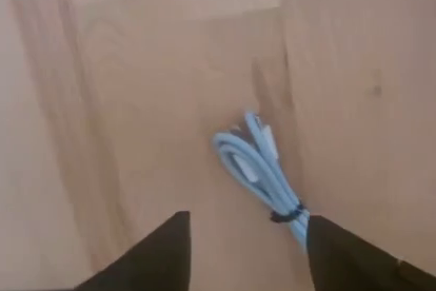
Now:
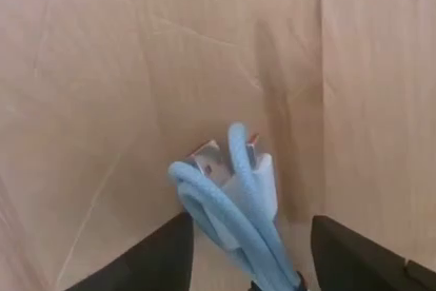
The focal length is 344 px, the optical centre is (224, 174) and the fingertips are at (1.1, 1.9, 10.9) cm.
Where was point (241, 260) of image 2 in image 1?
[260, 190]
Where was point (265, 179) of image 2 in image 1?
[268, 138]
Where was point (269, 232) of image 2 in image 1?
[275, 169]
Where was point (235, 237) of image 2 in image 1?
[255, 174]
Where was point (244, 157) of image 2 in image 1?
[255, 125]
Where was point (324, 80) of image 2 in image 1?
[293, 95]
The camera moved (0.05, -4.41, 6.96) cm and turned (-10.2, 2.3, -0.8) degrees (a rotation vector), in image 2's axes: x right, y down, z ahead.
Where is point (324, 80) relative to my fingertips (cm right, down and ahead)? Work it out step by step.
Match in image 1: (293, 95)
Lens distortion: small
Without the rotation = (293, 95) rotated by (10.2, -2.3, 0.8) degrees = (284, 29)
Shift in y = 29 - 80 = -51 px
Pixels from centre = 29 - 174 = -145 px
Depth = (focal length * move down - pixels from centre * move ahead) / shift = (344 * (-4.41) - (-145) * 6.96) / (-51) = (-1517.04 - (-1009.2)) / (-51) = -507.84 / (-51) = 10.0 cm
Right of the camera = (x - centre x) * depth / focal length = (324 - 224) * 10.0 / 344 = 2.9 cm
Down from the camera = (y - centre y) * depth / focal length = (80 - 174) * 10.0 / 344 = -2.7 cm
From the fingertips = (right, down, depth) - fingertips = (2.9, -2.7, 10.0) - (1.1, 1.9, 10.9) = (1.8, -4.6, -0.9) cm
Between the fingers? no
